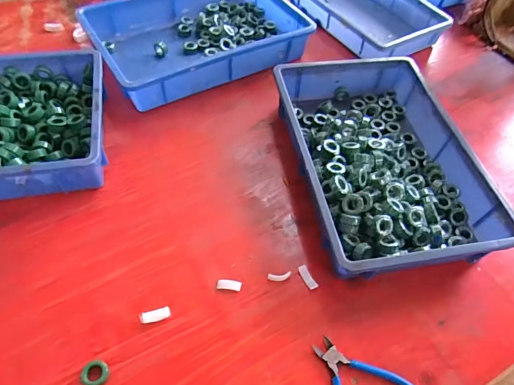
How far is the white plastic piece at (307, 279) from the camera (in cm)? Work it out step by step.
Endpoints: (300, 266), (314, 289)
Actual size: about 4.2 cm
Size in the image = sqrt((314 - 300)^2 + (289 - 266)^2) = 27 px
Focal length: about 350 px
Depth = focal length * actual size / size in the image = 350 * 4.2 / 27 = 54.4 cm
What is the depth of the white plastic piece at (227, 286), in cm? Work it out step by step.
Endpoints: (216, 284), (241, 287)
Actual size: about 3.7 cm
Size in the image = sqrt((241 - 216)^2 + (287 - 284)^2) = 25 px
Depth = focal length * actual size / size in the image = 350 * 3.7 / 25 = 51.8 cm
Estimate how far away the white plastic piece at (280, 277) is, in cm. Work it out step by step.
Endpoints: (267, 277), (291, 274)
Actual size: about 3.6 cm
Size in the image = sqrt((291 - 267)^2 + (277 - 274)^2) = 24 px
Depth = focal length * actual size / size in the image = 350 * 3.6 / 24 = 52.5 cm
